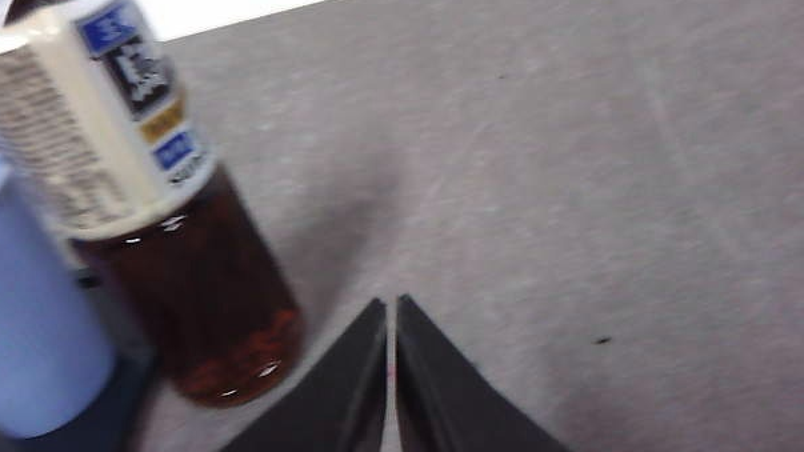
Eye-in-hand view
Input: If the wrist camera were remounted upside down, on which side of the bottle at 64,75 would the gripper show up in its photos, right or left? Return JSON.
Output: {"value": "left"}
Input: Because of the blue cup, which side of the frame is the safe lane, left or right? Return JSON.
Output: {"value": "right"}
